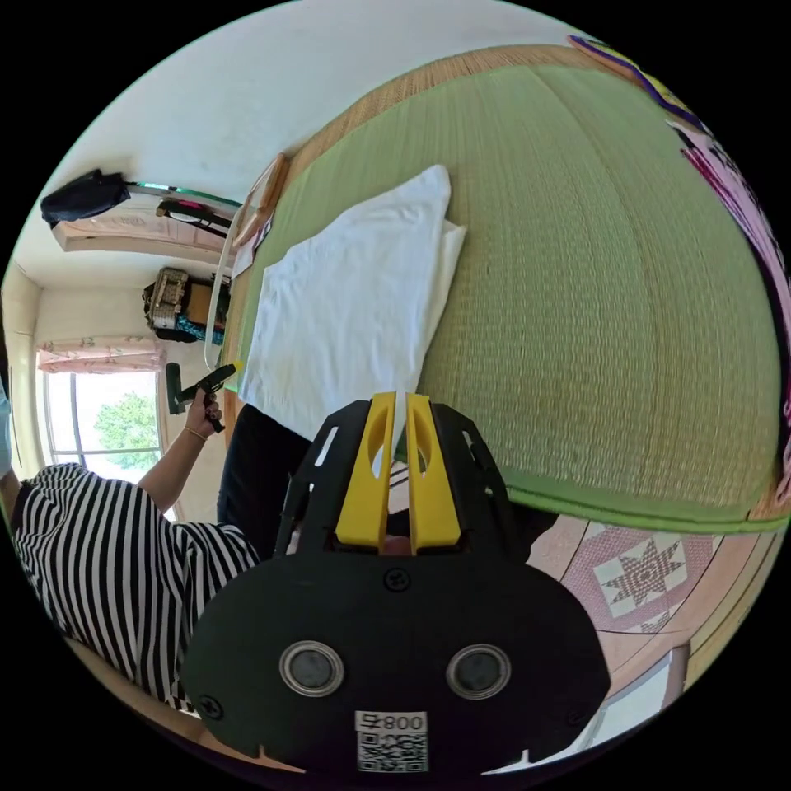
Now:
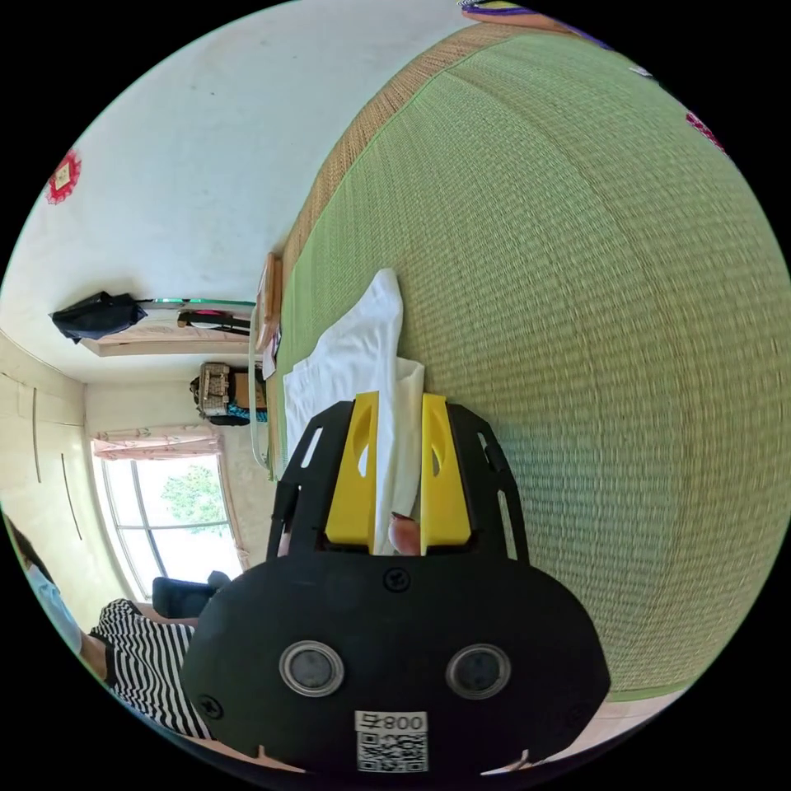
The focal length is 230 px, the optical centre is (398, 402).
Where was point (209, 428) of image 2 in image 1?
[154, 341]
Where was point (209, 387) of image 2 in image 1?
[164, 294]
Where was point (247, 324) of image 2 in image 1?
[227, 223]
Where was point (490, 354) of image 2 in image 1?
[525, 214]
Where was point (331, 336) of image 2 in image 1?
[358, 207]
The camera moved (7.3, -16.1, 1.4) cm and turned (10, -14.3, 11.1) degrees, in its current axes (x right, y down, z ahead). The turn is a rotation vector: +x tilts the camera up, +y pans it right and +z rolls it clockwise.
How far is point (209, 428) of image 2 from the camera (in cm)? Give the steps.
Same point in image 1: (154, 341)
Lens distortion: too large to triangulate
Depth ~ 239.9 cm
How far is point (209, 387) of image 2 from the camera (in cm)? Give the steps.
Same point in image 1: (164, 294)
Lens distortion: too large to triangulate
Depth ~ 193.7 cm
